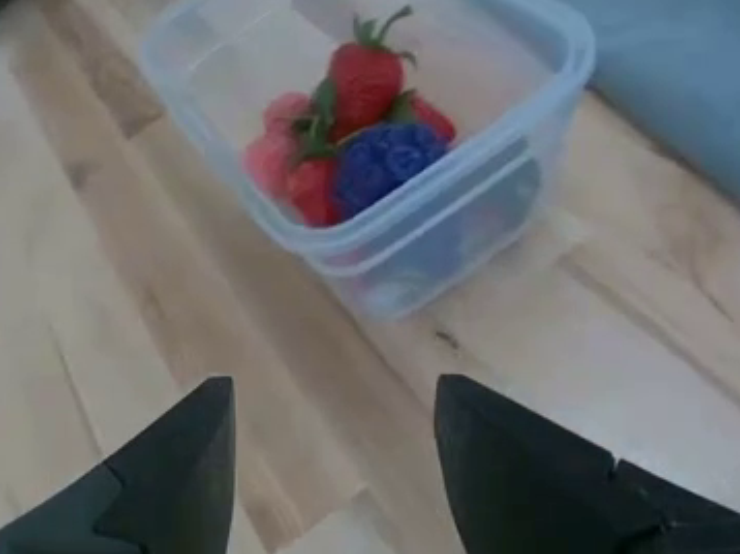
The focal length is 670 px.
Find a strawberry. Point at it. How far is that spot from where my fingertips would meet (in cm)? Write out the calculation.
Where the fingertips would meet: at (340, 400), depth ≈ 10.9 cm
Strawberry: at (364, 73), depth ≈ 28.8 cm
Ahead = object depth − fingertip depth = 28.8 − 10.9 = 17.9 cm
Right of the fingertips ≈ 2.8 cm
Down from the fingertips ≈ -10.9 cm
Straight-line distance = √(ahead² + right² + down²) = √(17.9² + 2.8² + (-10.9)²) = 21.1 cm
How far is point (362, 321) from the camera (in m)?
0.281
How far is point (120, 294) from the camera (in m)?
0.342
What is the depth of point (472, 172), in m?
0.204
